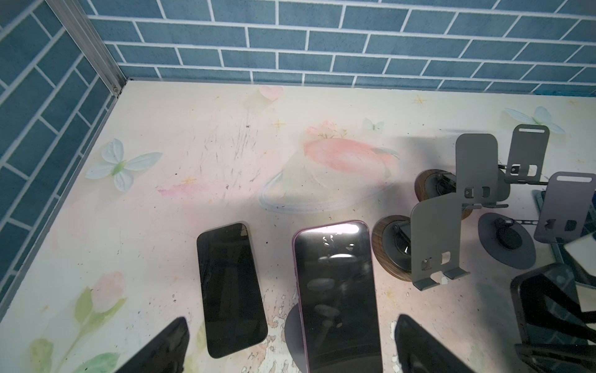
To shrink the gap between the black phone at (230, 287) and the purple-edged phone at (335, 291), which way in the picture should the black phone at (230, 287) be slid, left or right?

Right

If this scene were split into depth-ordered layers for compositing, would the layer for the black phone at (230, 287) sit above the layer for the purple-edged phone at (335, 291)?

No

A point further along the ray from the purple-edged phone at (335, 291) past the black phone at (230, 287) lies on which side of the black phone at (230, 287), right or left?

Left

